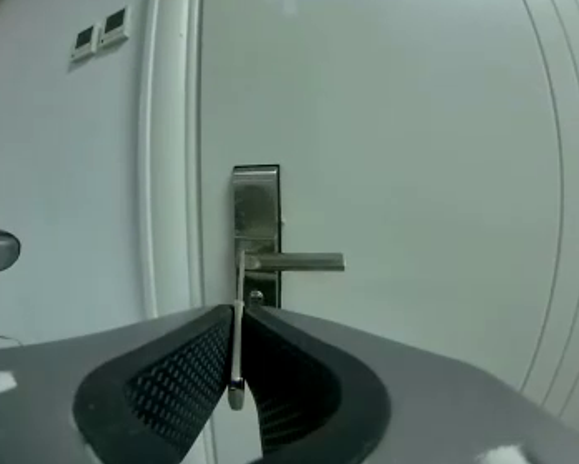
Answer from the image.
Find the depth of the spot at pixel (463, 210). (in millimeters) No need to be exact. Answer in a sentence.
Its depth is about 309 mm.

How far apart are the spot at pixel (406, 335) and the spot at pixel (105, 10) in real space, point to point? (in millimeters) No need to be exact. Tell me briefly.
Straight line: 860 mm.

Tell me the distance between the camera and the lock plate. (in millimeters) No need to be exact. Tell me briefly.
352 mm.

